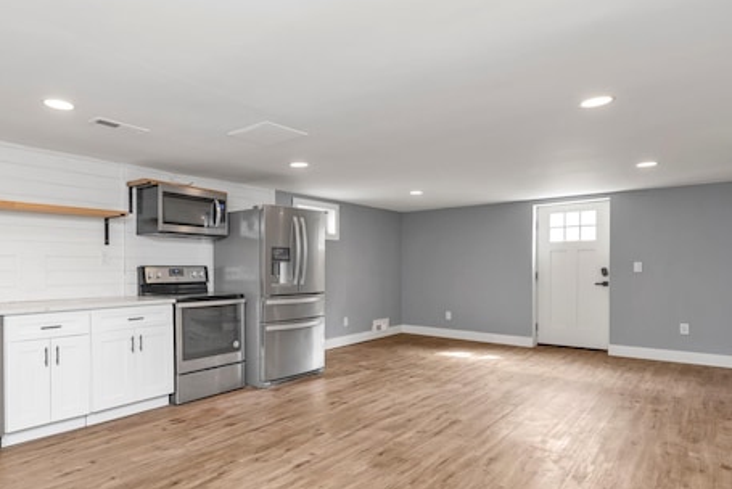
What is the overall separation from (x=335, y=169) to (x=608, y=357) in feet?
14.1

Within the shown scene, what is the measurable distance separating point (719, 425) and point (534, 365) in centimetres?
215

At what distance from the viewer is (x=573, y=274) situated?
7.23m

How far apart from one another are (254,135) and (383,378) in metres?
2.94

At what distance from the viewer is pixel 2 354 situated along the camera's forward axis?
9.74 feet

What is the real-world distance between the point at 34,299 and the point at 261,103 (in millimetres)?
2516

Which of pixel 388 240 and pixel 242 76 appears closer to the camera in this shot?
pixel 242 76

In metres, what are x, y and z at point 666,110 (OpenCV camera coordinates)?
(1.85, -0.83, 3.33)

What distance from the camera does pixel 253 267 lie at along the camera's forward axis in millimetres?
4860

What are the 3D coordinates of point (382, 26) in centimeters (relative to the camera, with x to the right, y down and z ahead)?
(6, -89, 206)

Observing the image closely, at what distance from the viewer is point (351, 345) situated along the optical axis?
7318 mm

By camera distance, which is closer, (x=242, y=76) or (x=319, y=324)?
(x=242, y=76)

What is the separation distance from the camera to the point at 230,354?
182 inches

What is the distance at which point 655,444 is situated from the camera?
3.53 metres

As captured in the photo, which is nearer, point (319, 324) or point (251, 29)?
point (251, 29)

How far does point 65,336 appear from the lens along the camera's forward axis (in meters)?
3.32

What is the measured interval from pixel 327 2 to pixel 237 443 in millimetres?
2750

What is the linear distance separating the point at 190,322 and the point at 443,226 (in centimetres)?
494

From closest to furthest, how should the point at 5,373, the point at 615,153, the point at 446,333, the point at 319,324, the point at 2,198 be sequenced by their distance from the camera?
the point at 5,373
the point at 2,198
the point at 615,153
the point at 319,324
the point at 446,333

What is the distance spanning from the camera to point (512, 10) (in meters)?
1.98

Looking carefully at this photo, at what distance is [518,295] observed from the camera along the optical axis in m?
7.46

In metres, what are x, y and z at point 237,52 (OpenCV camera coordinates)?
(-0.60, -0.88, 2.23)

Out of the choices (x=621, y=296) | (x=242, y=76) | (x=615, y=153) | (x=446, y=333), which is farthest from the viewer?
(x=446, y=333)
